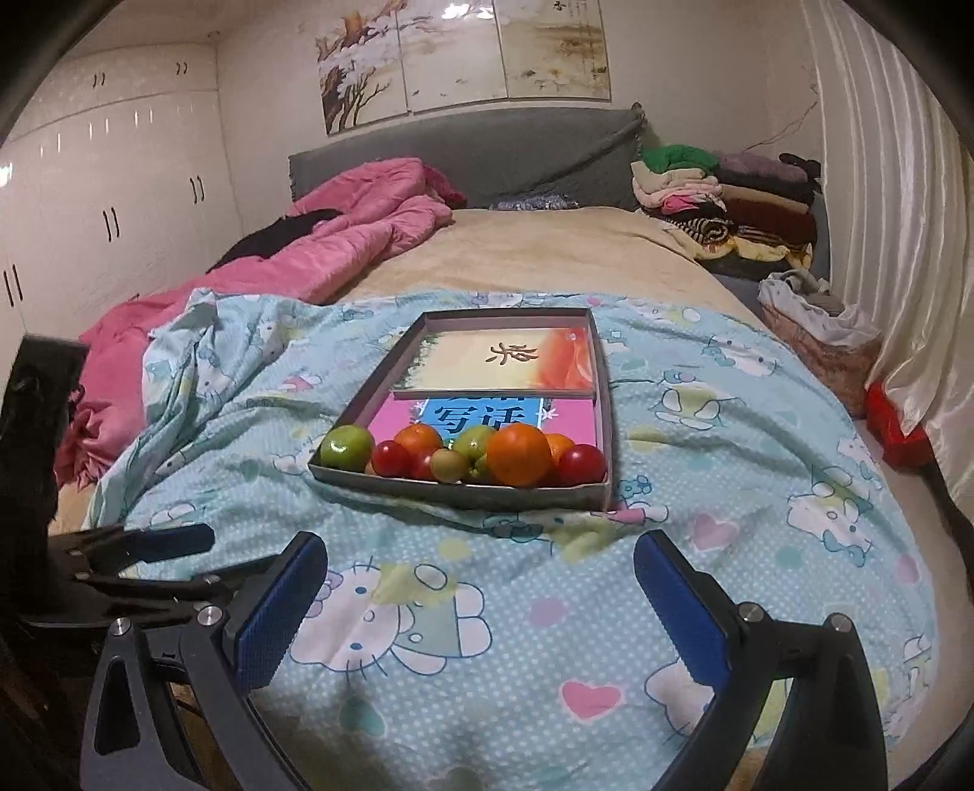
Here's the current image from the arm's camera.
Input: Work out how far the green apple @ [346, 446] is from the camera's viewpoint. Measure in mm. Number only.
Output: 276
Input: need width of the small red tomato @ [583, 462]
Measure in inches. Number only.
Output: 1.2
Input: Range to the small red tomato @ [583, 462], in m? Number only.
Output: 0.227
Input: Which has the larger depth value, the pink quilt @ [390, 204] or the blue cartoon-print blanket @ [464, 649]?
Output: pink quilt
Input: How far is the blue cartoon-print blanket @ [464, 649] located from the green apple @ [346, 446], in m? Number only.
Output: 0.172
